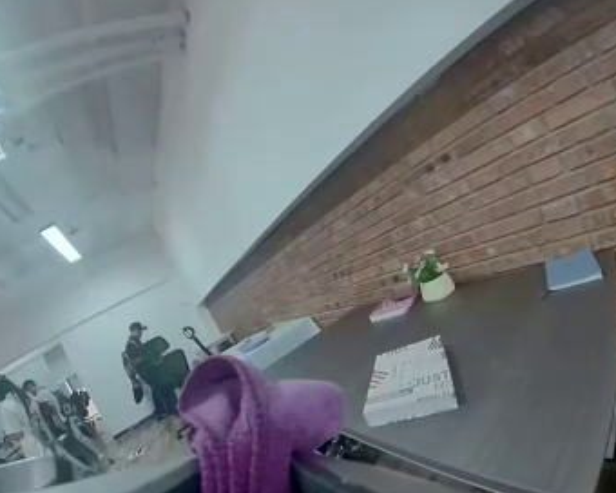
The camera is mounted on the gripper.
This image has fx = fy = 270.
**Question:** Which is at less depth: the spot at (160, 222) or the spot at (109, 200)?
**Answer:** spot at (109, 200)

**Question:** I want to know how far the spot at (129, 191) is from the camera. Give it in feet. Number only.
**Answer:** 10.4

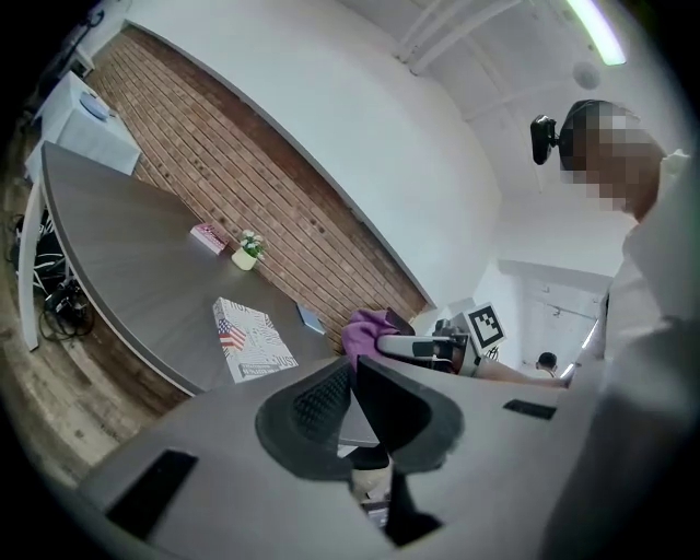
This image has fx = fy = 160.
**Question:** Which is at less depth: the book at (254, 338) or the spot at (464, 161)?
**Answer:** book at (254, 338)

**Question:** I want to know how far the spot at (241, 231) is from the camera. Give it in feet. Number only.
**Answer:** 2.6

